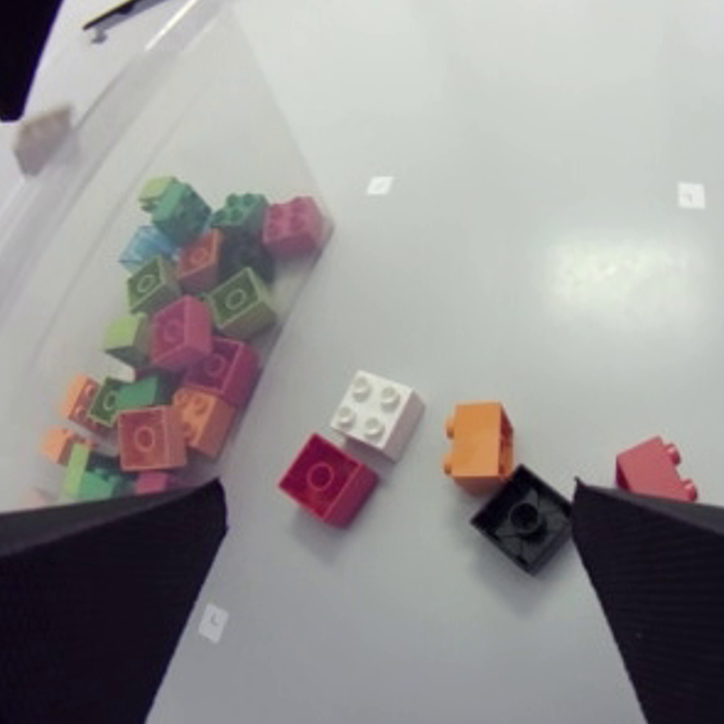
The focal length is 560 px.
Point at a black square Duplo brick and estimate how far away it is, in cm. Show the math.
Pixel: (526, 516)
Endpoints: (502, 549), (554, 490)
Apparent size = √((554 − 502)² + (549 − 490)²) = 79 px
Physical size ≈ 3.2 cm
Depth = focal length × physical size / apparent size = 560 × 3.2 / 79 = 22.7 cm
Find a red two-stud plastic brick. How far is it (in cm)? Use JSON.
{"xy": [330, 482], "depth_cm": 24.4}
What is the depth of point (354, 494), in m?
0.24
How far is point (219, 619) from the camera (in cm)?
25.2
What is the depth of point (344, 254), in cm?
33.6
